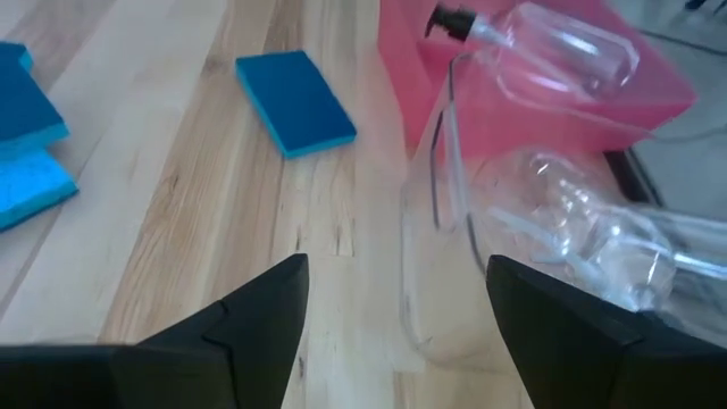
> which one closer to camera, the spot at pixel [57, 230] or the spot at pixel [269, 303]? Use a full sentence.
Comparing the spot at pixel [57, 230] and the spot at pixel [269, 303], the smaller distance from the camera belongs to the spot at pixel [269, 303].
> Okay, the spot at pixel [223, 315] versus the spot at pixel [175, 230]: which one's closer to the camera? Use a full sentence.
For the spot at pixel [223, 315] versus the spot at pixel [175, 230], closer to the camera is the spot at pixel [223, 315].
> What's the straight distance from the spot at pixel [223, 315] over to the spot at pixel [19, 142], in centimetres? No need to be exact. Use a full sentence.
From the spot at pixel [223, 315] to the spot at pixel [19, 142] it is 23 centimetres.
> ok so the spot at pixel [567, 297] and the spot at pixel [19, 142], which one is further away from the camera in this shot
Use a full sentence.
When the spot at pixel [567, 297] and the spot at pixel [19, 142] are compared by camera distance, the farther is the spot at pixel [19, 142].
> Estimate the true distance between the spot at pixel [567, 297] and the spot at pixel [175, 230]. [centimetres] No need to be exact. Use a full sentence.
distance from the spot at pixel [567, 297] to the spot at pixel [175, 230] is roughly 22 centimetres
